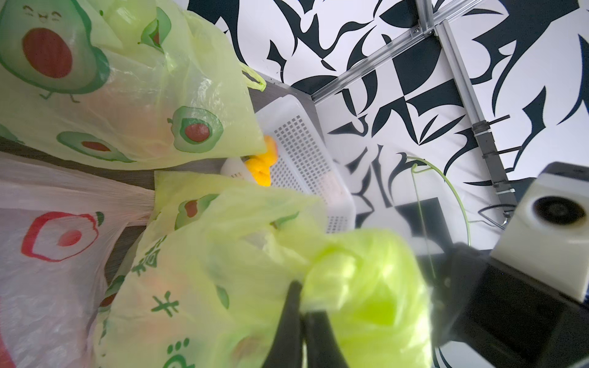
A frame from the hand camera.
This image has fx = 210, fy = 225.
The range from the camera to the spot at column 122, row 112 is 15cm.
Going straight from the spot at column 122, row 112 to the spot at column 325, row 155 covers 43cm.
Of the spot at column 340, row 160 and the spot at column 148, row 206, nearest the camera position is the spot at column 148, row 206.
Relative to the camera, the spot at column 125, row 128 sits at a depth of 16cm.
